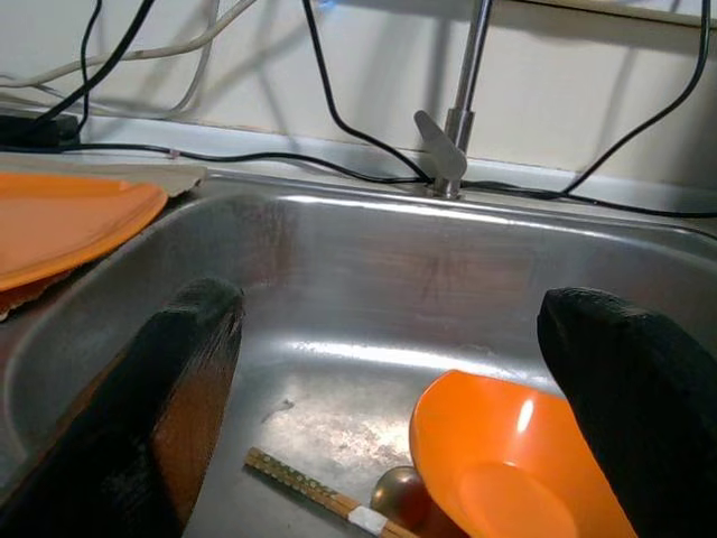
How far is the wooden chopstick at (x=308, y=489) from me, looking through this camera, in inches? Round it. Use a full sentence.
Looking through the camera, the wooden chopstick at (x=308, y=489) is about 13 inches away.
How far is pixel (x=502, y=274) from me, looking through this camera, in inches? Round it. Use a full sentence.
Looking through the camera, pixel (x=502, y=274) is about 18 inches away.
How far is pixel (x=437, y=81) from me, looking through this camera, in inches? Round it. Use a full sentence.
Looking through the camera, pixel (x=437, y=81) is about 20 inches away.
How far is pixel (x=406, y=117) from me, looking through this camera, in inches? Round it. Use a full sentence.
Looking through the camera, pixel (x=406, y=117) is about 20 inches away.
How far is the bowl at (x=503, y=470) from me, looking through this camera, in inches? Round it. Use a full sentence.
Looking through the camera, the bowl at (x=503, y=470) is about 15 inches away.
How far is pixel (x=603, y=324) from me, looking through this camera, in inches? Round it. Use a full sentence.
Looking through the camera, pixel (x=603, y=324) is about 3 inches away.
